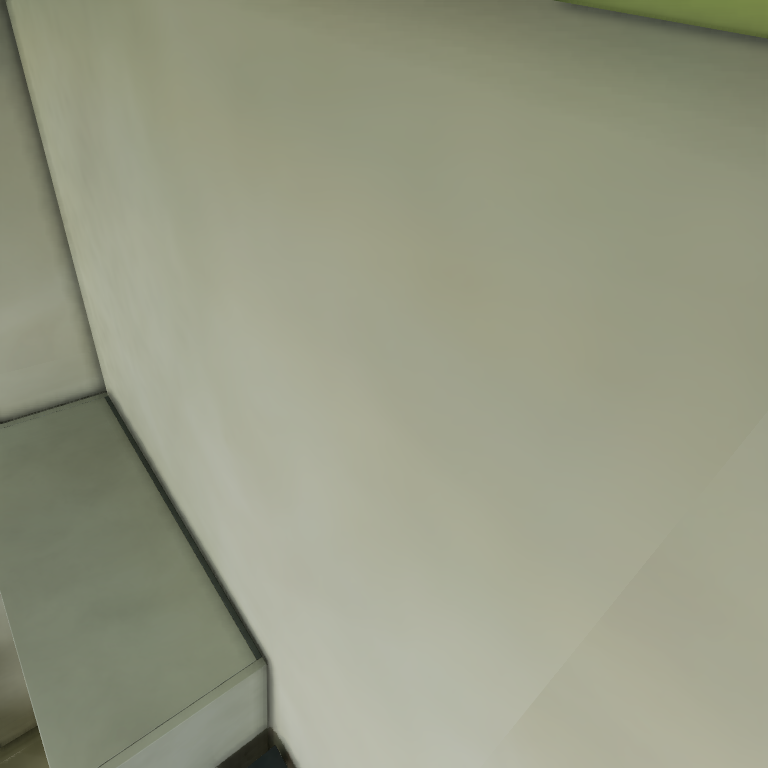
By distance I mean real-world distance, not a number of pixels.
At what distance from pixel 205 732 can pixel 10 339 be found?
1095 millimetres

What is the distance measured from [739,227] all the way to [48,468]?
1593mm

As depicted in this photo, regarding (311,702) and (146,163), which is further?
(311,702)

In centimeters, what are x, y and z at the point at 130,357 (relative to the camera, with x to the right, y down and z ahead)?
(-58.2, -6.1, 118.8)

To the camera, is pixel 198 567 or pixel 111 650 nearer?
pixel 111 650

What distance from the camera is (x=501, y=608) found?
39.4cm

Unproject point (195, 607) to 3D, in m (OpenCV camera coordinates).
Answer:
(-0.418, 0.496, 1.146)

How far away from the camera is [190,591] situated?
46.16 inches

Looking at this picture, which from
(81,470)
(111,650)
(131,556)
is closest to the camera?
(111,650)

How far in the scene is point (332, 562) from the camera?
2.067 feet

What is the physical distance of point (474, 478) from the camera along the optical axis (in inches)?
14.57

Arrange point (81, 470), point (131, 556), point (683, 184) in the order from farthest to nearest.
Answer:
point (81, 470), point (131, 556), point (683, 184)

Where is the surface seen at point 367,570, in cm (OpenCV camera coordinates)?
(-1.8, 20.2, 55.9)

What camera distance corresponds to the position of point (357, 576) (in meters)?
0.585

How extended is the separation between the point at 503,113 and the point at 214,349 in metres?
0.551

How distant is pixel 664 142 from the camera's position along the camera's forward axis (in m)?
0.209

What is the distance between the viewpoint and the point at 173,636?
1.093m

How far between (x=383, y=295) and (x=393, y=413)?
0.324ft

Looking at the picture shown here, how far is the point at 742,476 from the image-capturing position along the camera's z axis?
22.7 centimetres

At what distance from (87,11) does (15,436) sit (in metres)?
1.184

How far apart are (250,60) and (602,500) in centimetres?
42.3

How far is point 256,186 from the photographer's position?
48.0 centimetres

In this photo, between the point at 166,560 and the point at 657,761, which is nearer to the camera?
the point at 657,761
